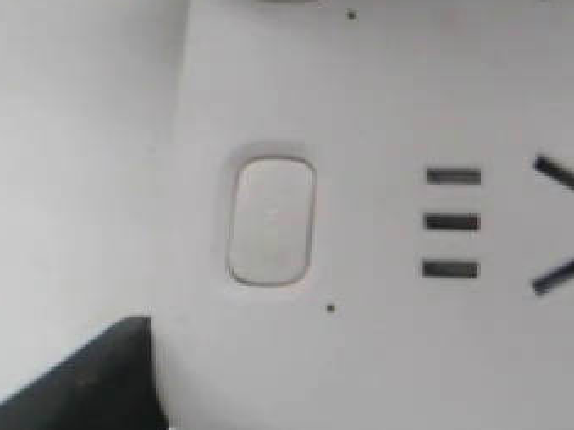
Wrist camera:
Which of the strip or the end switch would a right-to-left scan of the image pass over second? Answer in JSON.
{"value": "the end switch"}
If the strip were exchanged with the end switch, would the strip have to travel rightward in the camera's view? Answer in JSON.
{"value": "no"}
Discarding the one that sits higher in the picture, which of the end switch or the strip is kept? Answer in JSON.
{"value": "the strip"}
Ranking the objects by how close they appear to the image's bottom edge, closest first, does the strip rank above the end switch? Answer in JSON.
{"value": "yes"}
